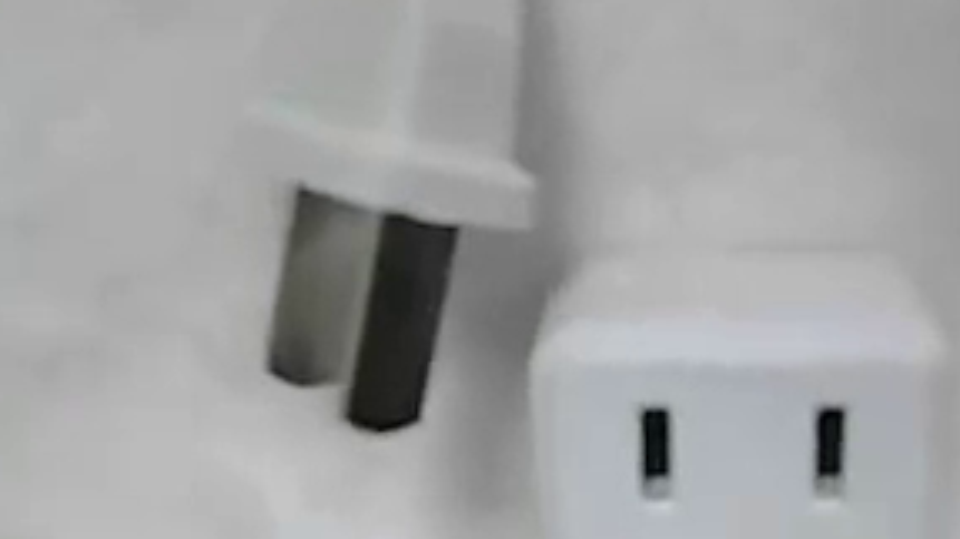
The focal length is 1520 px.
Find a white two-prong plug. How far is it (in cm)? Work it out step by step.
Location: (403, 142)
Opposite edges: (286, 34), (520, 35)
Apparent size = sqrt((520 - 286)**2 + (35 - 34)**2) = 234 px
True size ~ 1.6 cm
Distance = focal length * true size / apparent size = 1520 * 1.6 / 234 = 10.4 cm
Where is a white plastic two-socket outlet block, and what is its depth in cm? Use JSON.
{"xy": [740, 510], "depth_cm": 10.4}
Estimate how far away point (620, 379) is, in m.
0.101
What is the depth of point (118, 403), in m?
0.115
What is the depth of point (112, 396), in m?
0.115
